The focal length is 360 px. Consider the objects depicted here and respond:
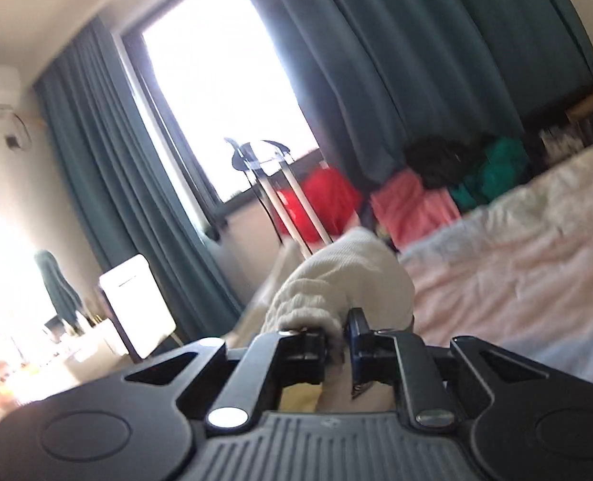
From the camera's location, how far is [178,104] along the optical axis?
1863 mm

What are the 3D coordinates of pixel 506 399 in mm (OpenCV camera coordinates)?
(40, 32, 56)

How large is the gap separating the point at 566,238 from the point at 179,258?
68.27 inches

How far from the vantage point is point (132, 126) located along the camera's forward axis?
180.0cm

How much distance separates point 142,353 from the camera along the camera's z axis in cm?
126.6

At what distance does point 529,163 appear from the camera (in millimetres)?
975

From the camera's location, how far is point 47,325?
1436 mm

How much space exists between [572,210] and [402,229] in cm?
87.1

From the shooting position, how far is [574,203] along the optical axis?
0.44m

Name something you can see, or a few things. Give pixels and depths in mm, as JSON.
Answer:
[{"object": "bedsheet", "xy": [566, 270], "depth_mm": 335}, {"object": "curtains", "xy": [375, 55], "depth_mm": 1456}]

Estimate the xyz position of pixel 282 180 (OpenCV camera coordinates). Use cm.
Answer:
(-5.5, -23.5, 139.1)

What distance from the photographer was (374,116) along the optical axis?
1.51 meters

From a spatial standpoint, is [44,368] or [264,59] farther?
[264,59]

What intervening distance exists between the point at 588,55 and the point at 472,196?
1291 mm

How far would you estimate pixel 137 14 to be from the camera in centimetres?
175.3

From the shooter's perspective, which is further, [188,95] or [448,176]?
[188,95]

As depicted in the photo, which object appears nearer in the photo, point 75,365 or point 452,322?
point 452,322

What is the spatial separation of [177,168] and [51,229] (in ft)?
2.95
